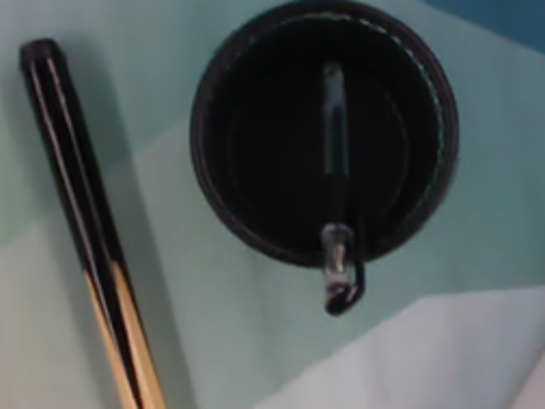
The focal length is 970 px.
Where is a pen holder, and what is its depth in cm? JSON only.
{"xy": [326, 106], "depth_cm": 39.3}
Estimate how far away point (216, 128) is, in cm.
35.3
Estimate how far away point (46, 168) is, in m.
0.42
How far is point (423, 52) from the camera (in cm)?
32.2
